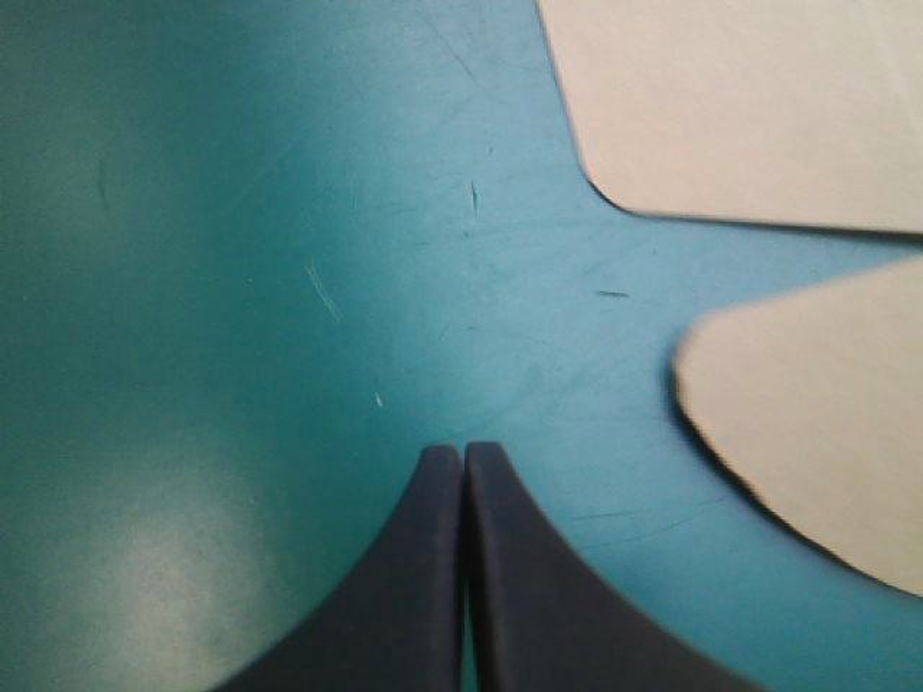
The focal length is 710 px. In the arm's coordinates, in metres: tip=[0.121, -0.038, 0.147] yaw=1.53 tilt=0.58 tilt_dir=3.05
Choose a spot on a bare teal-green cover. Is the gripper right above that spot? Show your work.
Bare teal-green cover: pixel (217, 287)
Spot straight below the gripper: (454, 486)
Offset right in the image ≈ -0.065 m
Offset up in the image ≈ 0.057 m
Image right, in the arm's axes = (cos(yaw), sin(yaw)) = (cos(1.53), sin(1.53)) = (0.041, 0.999)
Image up, in the arm's axes = (-sin(yaw), cos(yaw)) = (-0.999, 0.041)
Move = offset right · image right + offset up · image up = -0.065 · (0.041, 0.999) + 0.057 · (-0.999, 0.041) = (-0.060, -0.063) m
Target = tip + move = (0.121, -0.038) + (-0.060, -0.063) = (0.061, -0.101) m
Length of the move = √((-0.060)² + (-0.063)²) = 0.087 m
Lined up (within 0.02 m)? 0.087 ≥ 0.02, so no
